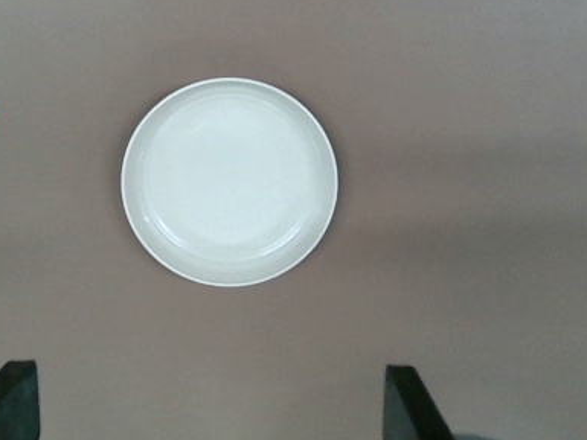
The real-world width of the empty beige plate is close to 0.198 meters.
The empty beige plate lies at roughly 0.561 meters from the camera.
